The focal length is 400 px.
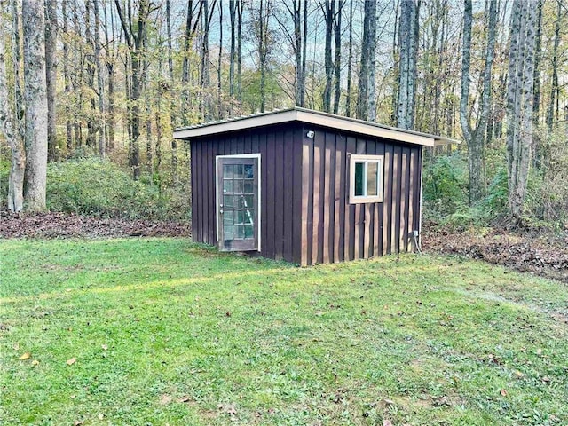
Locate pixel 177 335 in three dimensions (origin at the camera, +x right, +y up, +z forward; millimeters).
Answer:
(-839, -964, 3158)

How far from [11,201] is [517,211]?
11.0m

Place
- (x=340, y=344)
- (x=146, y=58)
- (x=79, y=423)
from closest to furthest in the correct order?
(x=79, y=423)
(x=340, y=344)
(x=146, y=58)

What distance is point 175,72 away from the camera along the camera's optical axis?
15836 mm

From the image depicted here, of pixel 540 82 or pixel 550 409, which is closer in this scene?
pixel 550 409

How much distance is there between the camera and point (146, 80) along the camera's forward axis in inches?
528

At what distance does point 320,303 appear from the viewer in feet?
13.5

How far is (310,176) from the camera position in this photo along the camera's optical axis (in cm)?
570

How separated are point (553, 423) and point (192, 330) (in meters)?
2.47

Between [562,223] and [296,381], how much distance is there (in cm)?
751

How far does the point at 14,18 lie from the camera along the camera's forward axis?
377 inches

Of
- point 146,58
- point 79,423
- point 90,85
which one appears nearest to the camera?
point 79,423

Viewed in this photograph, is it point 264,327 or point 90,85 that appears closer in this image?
point 264,327

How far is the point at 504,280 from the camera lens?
5.18 m

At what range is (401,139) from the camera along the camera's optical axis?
6.63 metres

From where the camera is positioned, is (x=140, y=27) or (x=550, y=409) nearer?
(x=550, y=409)

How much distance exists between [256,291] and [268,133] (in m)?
2.68

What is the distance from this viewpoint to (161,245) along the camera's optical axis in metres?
7.07

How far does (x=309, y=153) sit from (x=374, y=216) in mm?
1714

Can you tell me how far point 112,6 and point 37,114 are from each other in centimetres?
929

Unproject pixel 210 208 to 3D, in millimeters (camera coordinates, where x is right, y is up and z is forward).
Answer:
(-1334, 89, 7340)

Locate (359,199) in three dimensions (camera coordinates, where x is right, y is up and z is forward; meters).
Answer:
(1.19, 0.22, 6.32)

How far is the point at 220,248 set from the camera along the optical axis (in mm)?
6527
